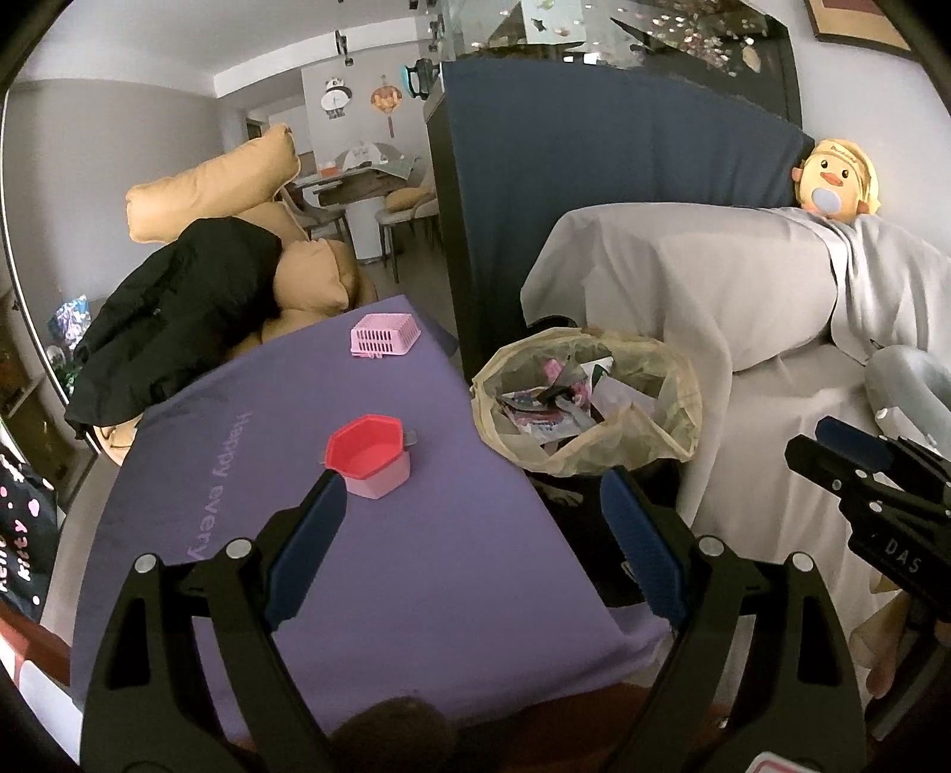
Give a pixel on a black coat, and its distance along the optical axis in mm. (x=179, y=310), 595 mm
Find the distance between the yellowish bag and the camera. I need it in mm. 336
Any purple table in view? yes
length the pink basket at pixel (x=385, y=335) please
I need it in mm. 91
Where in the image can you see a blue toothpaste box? blue toothpaste box not visible
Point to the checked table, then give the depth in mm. not in frame
